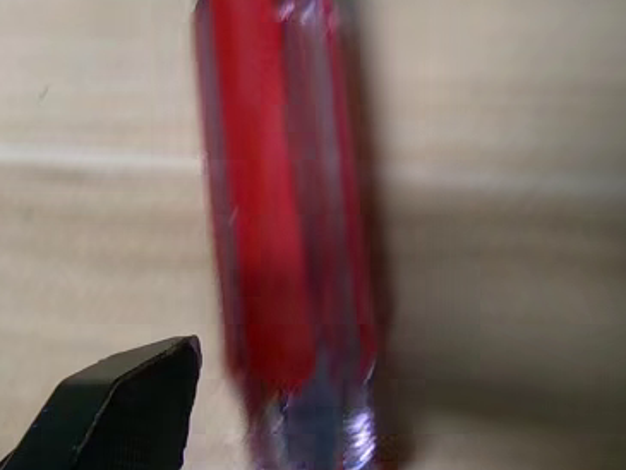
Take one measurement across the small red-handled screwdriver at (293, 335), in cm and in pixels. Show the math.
True size ≈ 2.4 cm
Endpoints: (226, 343), (376, 327)
Size in the image = √((376 − 226)² + (343 − 327)²) = 151 px
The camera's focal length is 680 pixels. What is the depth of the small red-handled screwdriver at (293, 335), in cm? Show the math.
Depth = focal length × true size / size in the image = 680 × 2.4 / 151 = 10.8 cm
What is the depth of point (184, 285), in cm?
12.2
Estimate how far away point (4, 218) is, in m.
0.135
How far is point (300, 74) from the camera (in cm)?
10.7
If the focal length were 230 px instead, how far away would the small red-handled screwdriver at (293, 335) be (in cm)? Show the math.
Depth = focal length × true size / size in the image = 230 × 2.4 / 151 = 3.7 cm
